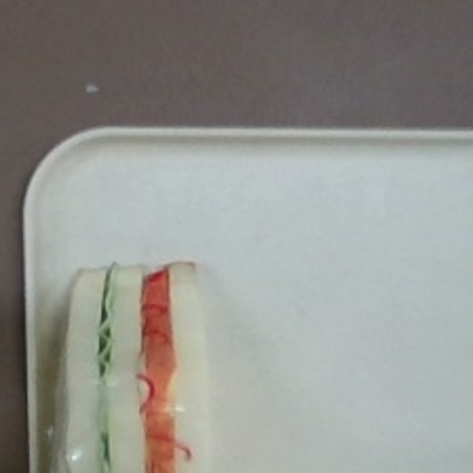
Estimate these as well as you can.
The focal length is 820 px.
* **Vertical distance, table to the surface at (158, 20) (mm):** 0
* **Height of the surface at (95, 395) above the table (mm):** 34
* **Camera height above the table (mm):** 324
